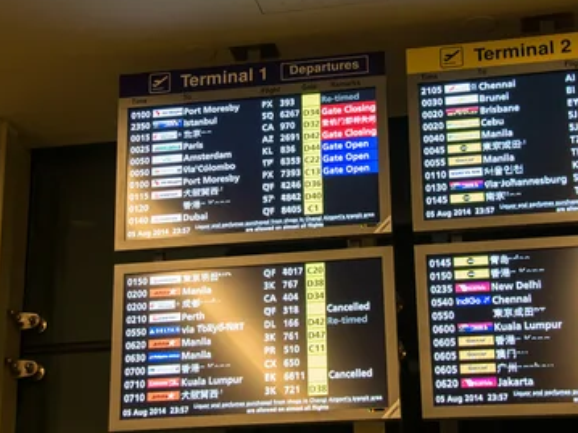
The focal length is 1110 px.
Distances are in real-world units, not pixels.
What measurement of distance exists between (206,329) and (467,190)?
0.88 meters

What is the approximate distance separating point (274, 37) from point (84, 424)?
60.9 inches

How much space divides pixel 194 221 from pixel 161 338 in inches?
14.8

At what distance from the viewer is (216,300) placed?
337cm

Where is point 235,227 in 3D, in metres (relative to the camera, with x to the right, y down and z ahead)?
(-0.16, 0.03, 3.42)

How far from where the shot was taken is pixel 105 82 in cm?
389

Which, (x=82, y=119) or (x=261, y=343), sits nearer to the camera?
(x=261, y=343)

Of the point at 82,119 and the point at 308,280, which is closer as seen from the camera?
the point at 308,280

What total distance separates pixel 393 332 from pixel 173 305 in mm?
674

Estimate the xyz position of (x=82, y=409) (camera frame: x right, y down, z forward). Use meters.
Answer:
(-0.75, 0.70, 4.04)

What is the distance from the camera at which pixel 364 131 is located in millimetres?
3435

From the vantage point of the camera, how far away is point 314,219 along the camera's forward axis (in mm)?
3386

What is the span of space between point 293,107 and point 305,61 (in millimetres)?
153

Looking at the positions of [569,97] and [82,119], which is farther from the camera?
[82,119]

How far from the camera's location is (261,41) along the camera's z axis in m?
3.68

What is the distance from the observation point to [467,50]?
3.45 m

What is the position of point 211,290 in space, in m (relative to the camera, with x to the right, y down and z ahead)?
(-0.23, 0.22, 3.38)

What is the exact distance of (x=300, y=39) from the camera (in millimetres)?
3666

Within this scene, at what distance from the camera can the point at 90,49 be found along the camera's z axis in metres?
3.66

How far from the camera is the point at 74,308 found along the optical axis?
13.7 ft

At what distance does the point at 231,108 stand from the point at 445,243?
81 centimetres
